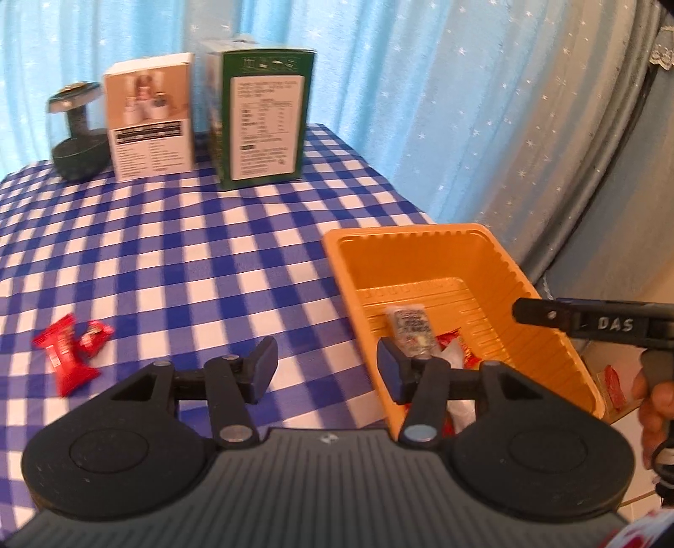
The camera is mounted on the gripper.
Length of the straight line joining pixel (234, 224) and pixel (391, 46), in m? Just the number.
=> 0.587
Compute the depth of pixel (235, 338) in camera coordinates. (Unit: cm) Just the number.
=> 27.5
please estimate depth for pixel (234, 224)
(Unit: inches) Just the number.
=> 15.0
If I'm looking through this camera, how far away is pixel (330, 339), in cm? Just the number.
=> 29.2
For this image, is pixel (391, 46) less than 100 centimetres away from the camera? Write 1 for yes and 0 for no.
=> 1
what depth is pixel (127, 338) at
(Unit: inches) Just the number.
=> 9.8
